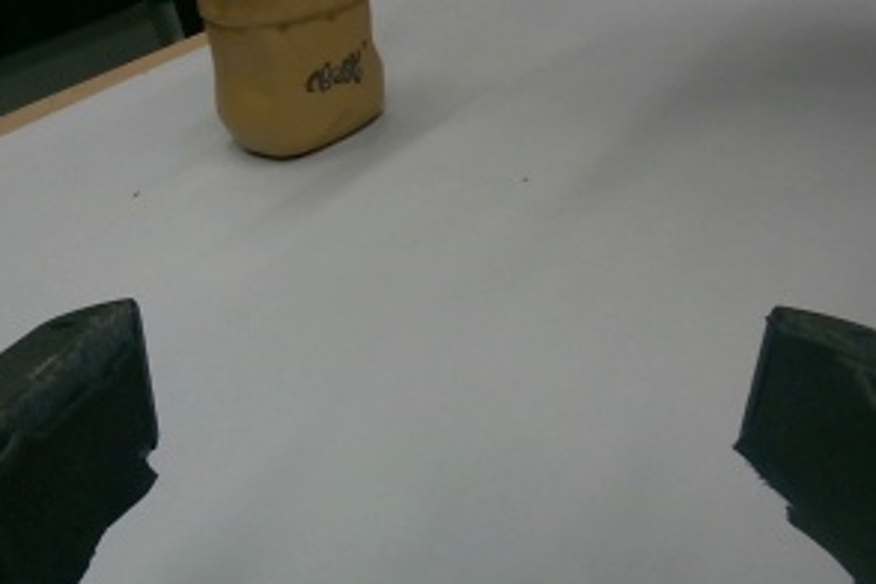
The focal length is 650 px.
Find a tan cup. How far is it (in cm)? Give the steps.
Pixel: (299, 73)
Opposite edges: (216, 80), (382, 80)
Apparent size = 382 − 216 = 166 px
Actual size ≈ 7.9 cm
Depth = focal length × actual size ÷ apparent size = 650 × 7.9 ÷ 166 = 30.9 cm
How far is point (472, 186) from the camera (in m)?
0.275
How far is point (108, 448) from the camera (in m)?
0.084
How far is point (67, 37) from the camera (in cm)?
157.8
